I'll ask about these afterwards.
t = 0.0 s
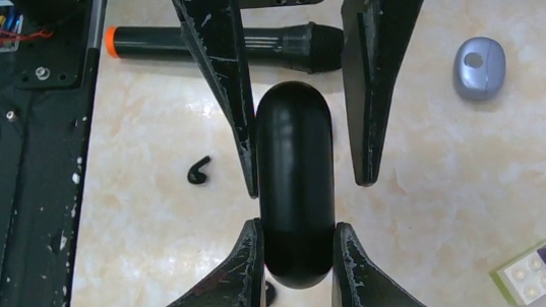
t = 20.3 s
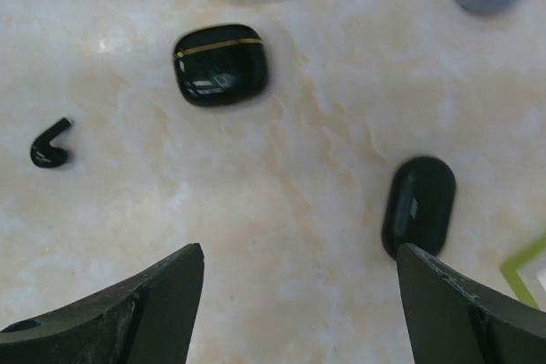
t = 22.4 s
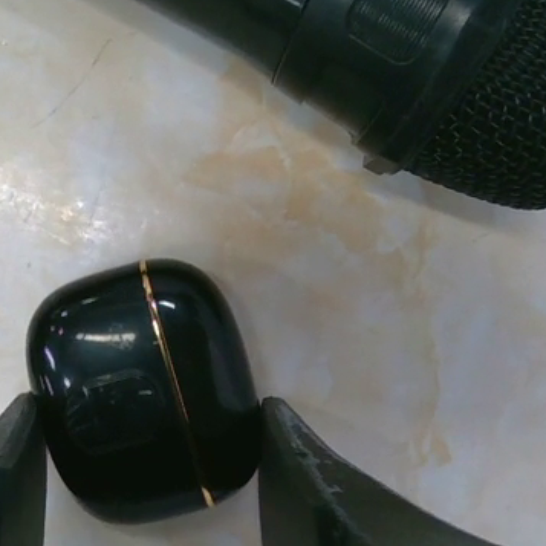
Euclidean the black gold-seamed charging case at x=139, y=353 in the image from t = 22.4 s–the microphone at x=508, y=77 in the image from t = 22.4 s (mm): 78
